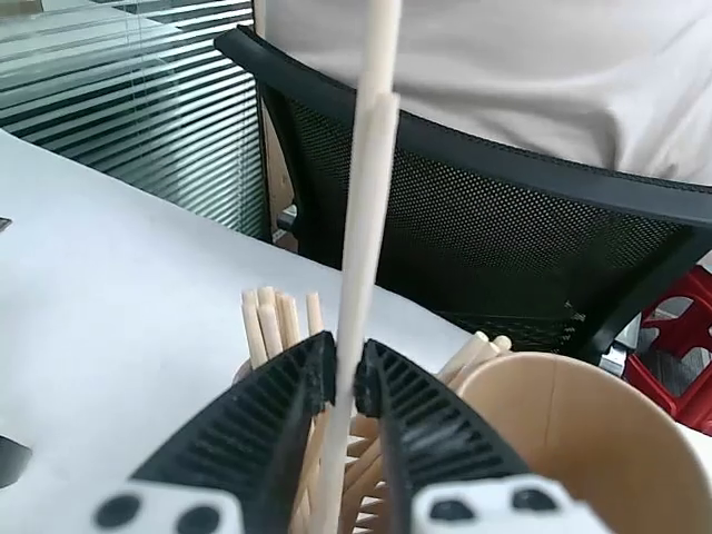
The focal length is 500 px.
The camera is separated from the paper cup at pixel (x=577, y=445) by 21 centimeters.
The camera's distance to the spot at pixel (x=423, y=23) comes out to 40 centimeters.
Comparing how far the spot at pixel (x=629, y=423) and the spot at pixel (x=97, y=358) are from the camera, the nearer is the spot at pixel (x=629, y=423).
